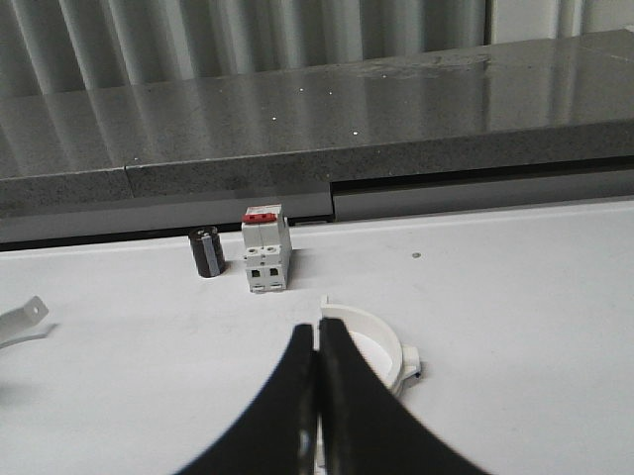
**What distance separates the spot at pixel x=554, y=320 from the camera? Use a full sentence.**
The image puts the spot at pixel x=554, y=320 at a depth of 39.0 centimetres.

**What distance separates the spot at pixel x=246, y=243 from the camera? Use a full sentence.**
The image puts the spot at pixel x=246, y=243 at a depth of 46.6 centimetres.

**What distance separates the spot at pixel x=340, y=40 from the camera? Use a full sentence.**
The image puts the spot at pixel x=340, y=40 at a depth of 104.7 centimetres.

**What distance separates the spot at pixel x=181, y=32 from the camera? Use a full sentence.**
The image puts the spot at pixel x=181, y=32 at a depth of 104.1 centimetres.

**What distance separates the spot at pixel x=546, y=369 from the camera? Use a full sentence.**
The image puts the spot at pixel x=546, y=369 at a depth of 34.5 centimetres.

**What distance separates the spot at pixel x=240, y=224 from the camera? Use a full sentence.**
The image puts the spot at pixel x=240, y=224 at a depth of 60.2 centimetres.

